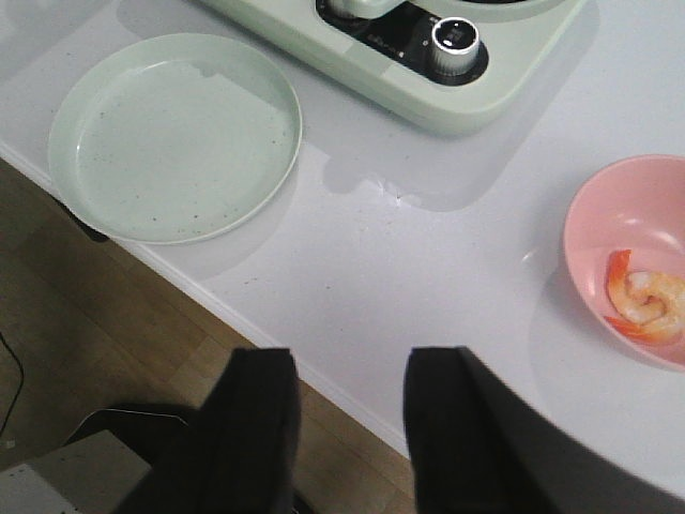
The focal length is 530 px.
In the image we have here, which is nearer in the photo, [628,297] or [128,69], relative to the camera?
[628,297]

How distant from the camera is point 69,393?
45.17 inches

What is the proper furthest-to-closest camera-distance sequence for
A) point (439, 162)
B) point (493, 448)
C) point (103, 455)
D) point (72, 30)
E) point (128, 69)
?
point (103, 455), point (72, 30), point (128, 69), point (439, 162), point (493, 448)

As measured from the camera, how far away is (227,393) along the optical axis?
9.3 cm

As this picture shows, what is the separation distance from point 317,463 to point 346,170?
81.8 centimetres

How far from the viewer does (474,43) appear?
0.346 m

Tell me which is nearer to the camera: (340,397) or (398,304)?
(340,397)

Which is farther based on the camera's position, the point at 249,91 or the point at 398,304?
the point at 249,91

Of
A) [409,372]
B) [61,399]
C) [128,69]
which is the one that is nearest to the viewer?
[409,372]

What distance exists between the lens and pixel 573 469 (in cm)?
7.0

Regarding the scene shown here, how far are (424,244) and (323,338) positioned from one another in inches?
3.86

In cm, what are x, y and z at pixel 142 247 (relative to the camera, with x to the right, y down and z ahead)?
(-13.7, 0.2, 37.0)

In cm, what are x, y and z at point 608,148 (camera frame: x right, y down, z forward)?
(20.6, -7.3, 40.6)

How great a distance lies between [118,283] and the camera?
1.245 metres

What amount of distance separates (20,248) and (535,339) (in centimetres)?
130.4

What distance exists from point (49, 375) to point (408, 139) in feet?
3.561

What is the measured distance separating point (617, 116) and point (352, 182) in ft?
0.708

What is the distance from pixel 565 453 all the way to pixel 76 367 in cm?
127.7

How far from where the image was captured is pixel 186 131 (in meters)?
0.411

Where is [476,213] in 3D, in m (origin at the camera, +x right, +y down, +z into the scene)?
(0.100, -0.023, 0.385)

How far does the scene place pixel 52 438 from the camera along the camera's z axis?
111.0cm

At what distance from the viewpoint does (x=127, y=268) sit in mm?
1259

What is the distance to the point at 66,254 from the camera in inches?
50.39
